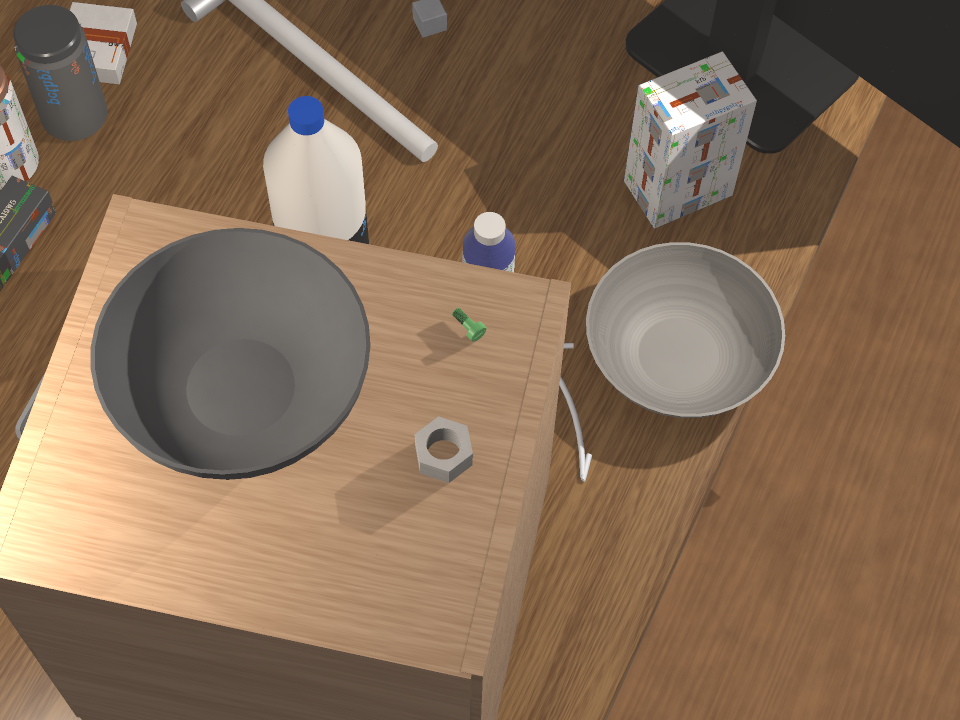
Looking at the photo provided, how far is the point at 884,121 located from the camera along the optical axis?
2.689 metres

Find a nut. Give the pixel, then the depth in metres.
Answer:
[438, 434], 1.248 metres

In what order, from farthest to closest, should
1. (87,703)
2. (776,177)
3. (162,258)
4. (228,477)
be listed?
1. (776,177)
2. (87,703)
3. (162,258)
4. (228,477)

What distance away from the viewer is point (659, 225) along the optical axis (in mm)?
1784

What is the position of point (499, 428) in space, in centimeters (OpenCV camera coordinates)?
(1.4, 5.0, 126.3)

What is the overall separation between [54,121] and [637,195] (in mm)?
611

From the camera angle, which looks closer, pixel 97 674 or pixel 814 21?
pixel 97 674

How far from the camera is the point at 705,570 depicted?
2.339 meters

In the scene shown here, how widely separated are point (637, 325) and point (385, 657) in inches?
24.97

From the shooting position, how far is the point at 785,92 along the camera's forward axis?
1.856m

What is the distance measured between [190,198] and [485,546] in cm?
71.9

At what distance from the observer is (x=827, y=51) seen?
1764mm

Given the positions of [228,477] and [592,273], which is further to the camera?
[592,273]

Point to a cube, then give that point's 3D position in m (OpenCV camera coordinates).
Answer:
(429,17), at (-0.055, -0.373, 1.874)

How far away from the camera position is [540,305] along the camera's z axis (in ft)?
4.303

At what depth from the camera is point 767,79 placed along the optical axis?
186.4 cm

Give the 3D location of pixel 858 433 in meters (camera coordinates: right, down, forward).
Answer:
(0.536, 0.104, 2.438)

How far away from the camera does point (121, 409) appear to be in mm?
1224

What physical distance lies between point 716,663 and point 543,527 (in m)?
0.738
